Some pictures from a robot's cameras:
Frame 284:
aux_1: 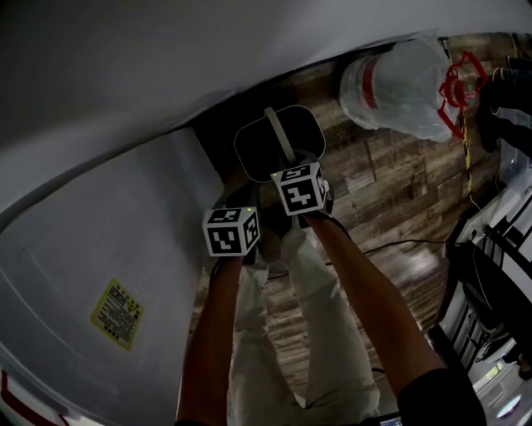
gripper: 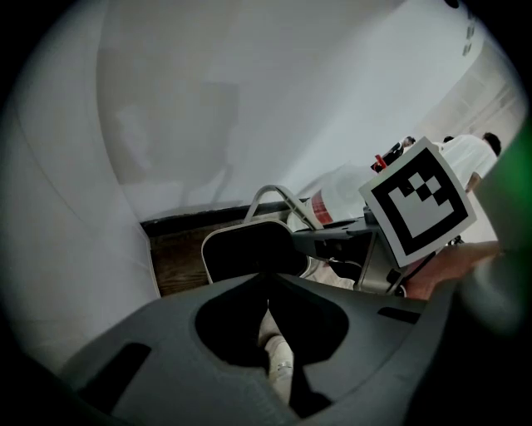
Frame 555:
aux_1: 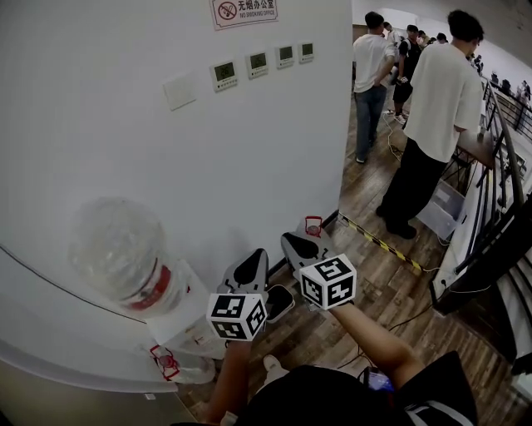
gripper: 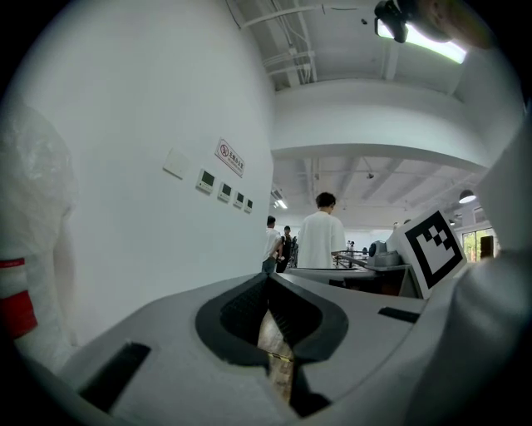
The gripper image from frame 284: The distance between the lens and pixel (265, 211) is 58 cm.
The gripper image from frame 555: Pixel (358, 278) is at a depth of 9 cm.
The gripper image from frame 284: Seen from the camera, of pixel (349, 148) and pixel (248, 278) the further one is pixel (349, 148).
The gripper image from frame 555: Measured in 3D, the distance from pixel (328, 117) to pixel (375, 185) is 373 cm.
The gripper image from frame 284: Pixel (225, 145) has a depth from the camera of 20 cm.
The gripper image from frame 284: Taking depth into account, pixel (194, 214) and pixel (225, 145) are 23 cm apart.
